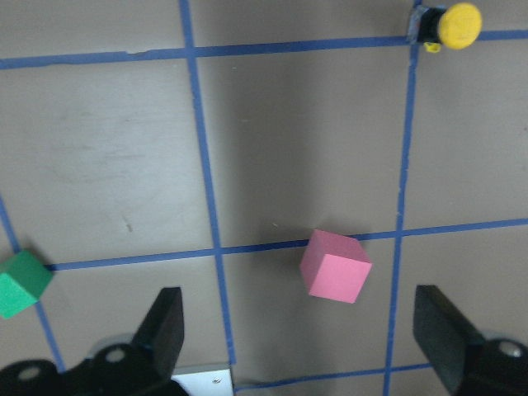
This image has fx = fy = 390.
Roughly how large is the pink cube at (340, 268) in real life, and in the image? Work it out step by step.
Real size: about 8.3 cm
Opposite edges: (302, 259), (366, 275)
Apparent size = sqrt((366 - 302)^2 + (275 - 259)^2) = 66 px
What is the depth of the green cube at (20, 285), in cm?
43.6
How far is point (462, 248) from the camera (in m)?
0.527
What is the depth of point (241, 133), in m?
0.432
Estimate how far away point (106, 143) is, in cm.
42.2
